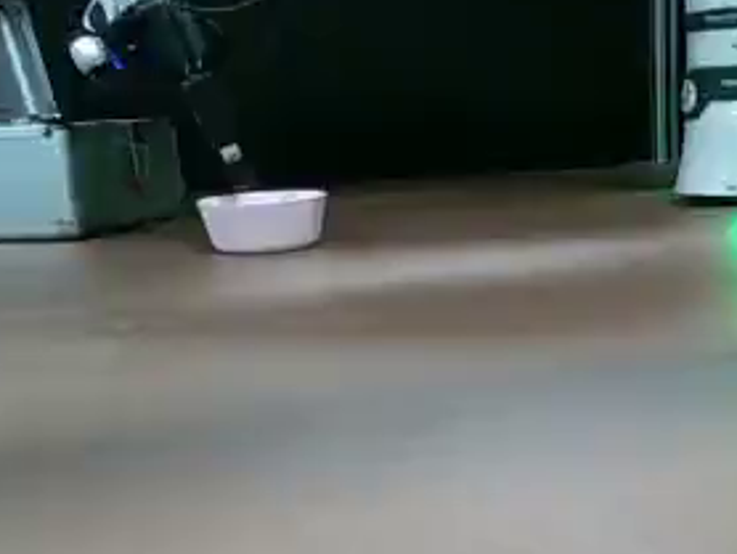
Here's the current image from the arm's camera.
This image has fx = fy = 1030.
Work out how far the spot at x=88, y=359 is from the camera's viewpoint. 60.0 cm.
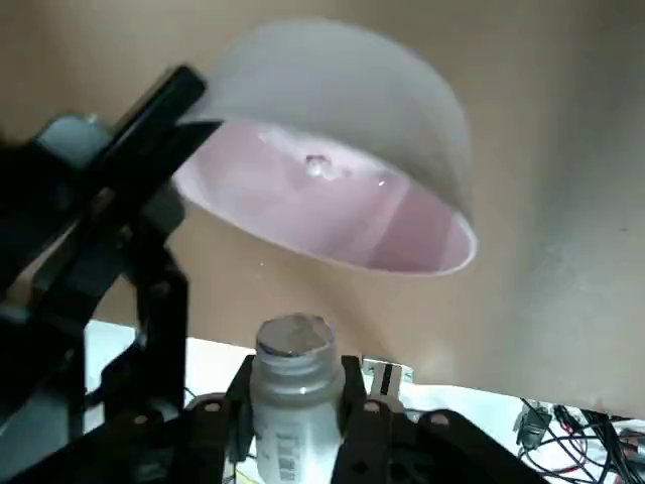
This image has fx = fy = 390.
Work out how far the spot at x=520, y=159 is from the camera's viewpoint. 37.2 cm.
